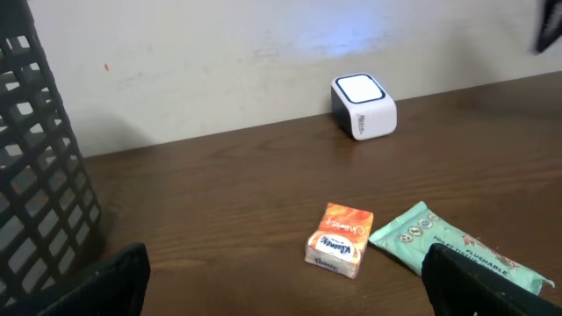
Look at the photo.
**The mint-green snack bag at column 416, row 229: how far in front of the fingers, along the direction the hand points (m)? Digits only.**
0.168

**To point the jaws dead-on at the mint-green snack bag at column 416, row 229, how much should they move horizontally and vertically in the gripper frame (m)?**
right: 0.143, down: 0.129

